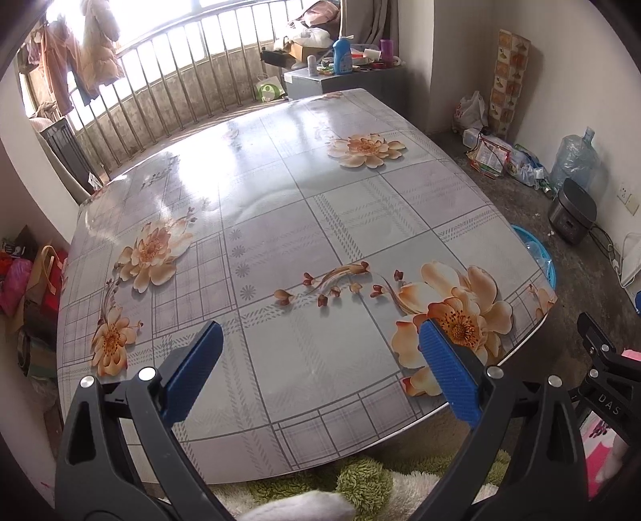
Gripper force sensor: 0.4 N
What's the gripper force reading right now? 0.4 N
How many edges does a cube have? 12 edges
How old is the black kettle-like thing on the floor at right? I can't tell its age from a photo.
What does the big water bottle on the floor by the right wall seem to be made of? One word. Plastic
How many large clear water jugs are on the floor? Just one
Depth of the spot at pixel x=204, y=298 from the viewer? 204 mm.
